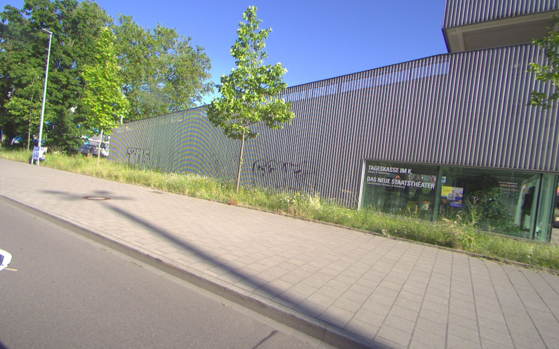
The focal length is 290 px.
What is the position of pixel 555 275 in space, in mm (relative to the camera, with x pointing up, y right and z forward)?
(-1813, 5557, 5801)

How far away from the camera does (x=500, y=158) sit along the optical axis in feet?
38.3

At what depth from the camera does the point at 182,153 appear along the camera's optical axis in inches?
956

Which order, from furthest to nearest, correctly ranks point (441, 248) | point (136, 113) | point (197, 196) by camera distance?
point (136, 113) → point (197, 196) → point (441, 248)

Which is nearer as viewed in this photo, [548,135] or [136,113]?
[548,135]

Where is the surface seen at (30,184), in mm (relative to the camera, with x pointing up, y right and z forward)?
(-87, -9276, 10655)

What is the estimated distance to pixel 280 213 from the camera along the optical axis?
32.0 feet

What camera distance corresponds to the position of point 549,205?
10770 mm

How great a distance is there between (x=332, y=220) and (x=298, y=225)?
172 cm

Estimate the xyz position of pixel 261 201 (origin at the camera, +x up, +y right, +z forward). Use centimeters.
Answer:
(-73, -79, 1163)

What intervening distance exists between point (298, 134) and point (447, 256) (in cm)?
1221

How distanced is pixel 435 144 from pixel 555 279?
8562mm

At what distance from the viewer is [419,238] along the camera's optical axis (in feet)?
25.3

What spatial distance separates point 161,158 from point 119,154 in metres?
8.05

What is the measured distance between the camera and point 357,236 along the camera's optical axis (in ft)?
24.4

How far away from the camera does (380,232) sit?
27.5ft

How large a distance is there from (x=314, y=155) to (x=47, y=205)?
491 inches

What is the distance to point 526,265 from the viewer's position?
20.4 ft

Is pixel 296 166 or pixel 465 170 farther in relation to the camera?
pixel 296 166

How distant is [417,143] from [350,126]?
3537 millimetres

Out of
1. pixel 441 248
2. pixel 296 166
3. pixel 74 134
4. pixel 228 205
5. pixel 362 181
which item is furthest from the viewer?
pixel 74 134

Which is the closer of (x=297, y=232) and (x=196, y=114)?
(x=297, y=232)

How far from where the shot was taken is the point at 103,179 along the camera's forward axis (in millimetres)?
15179
